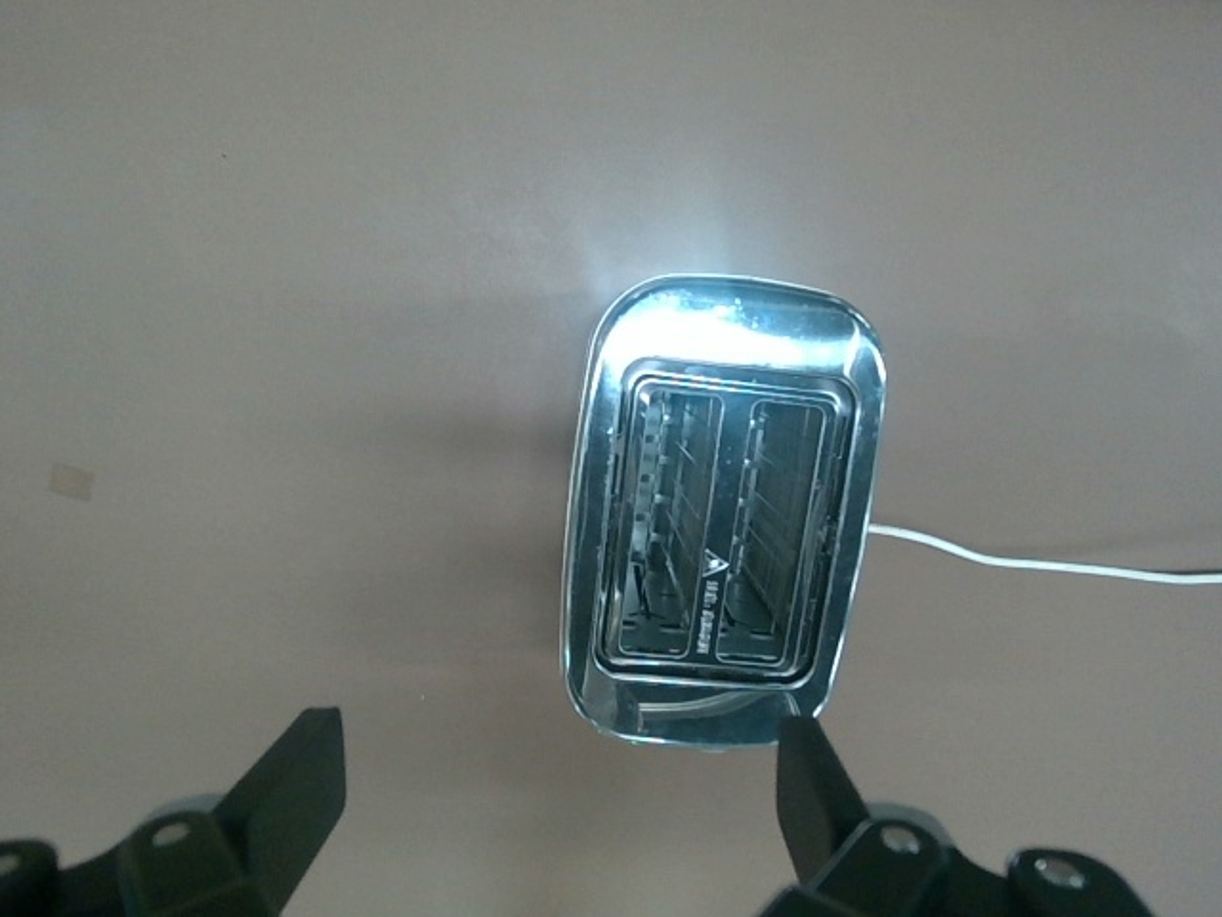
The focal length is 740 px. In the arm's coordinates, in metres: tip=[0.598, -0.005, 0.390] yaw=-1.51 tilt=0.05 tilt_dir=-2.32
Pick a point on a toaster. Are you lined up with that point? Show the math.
Toaster: at (722, 528)
Spot straight below the gripper: (574, 512)
Gap right in the image ~ 0.077 m
Gap up in the image ~ -0.010 m
Image right, in the arm's axes = (cos(yaw), sin(yaw)) = (cos(-1.51), sin(-1.51)) = (0.061, -0.998)
Image up, in the arm's axes = (-sin(yaw), cos(yaw)) = (0.998, 0.061)
Move = gap right * image right + gap up * image up = 0.077 * (0.061, -0.998) + (-0.010) * (0.998, 0.061) = (-0.005, -0.077) m
Target = tip + move = (0.598, -0.005) + (-0.005, -0.077) = (0.593, -0.082) m
Length of the move = sqrt((-0.005)**2 + (-0.077)**2) = 0.077 m
Lined up (within 0.02 m)? 0.077 >= 0.02, so no
